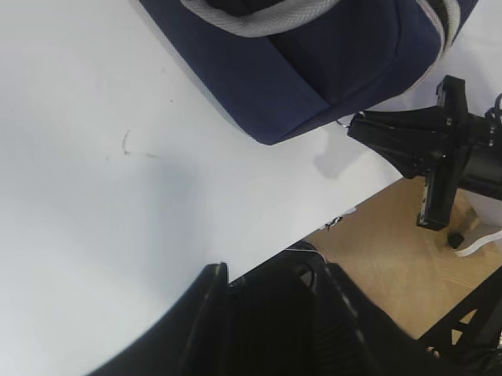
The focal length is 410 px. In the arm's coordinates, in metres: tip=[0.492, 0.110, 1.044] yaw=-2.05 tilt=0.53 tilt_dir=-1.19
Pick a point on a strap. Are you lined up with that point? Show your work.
Strap: at (285, 16)
Where the gripper would land: (166, 233)
Gap right in the picture ~ 0.041 m
Gap up in the picture ~ 0.129 m
Picture right, in the arm's axes = (cos(yaw), sin(yaw)) = (cos(-2.05), sin(-2.05)) = (-0.461, -0.887)
Picture up, in the arm's axes = (-sin(yaw), cos(yaw)) = (0.887, -0.461)
Move = gap right * picture right + gap up * picture up = 0.041 * (-0.461, -0.887) + 0.129 * (0.887, -0.461) = (0.096, -0.096) m
Target = tip + move = (0.492, 0.110) + (0.096, -0.096) = (0.588, 0.014) m
Distance to move = sqrt(0.096**2 + (-0.096)**2) = 0.136 m
Lined up (within 0.02 m)? 0.136 >= 0.02, so no
